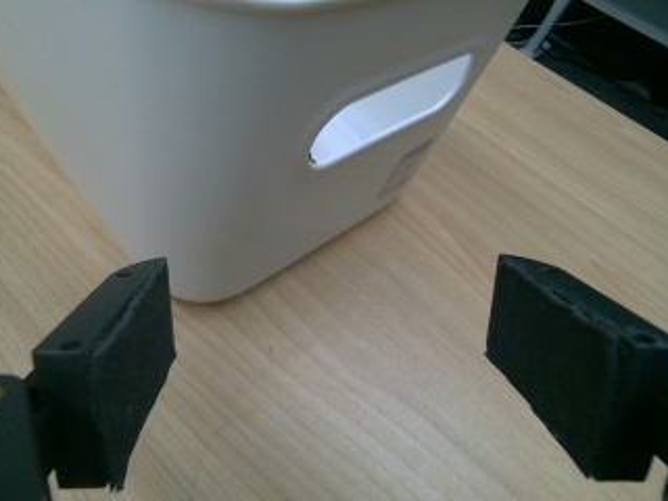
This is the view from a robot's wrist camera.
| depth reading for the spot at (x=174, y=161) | 130 millimeters. |
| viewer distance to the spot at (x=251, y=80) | 110 millimeters. |
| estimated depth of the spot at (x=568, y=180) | 340 millimeters. |
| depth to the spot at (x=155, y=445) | 170 millimeters. |
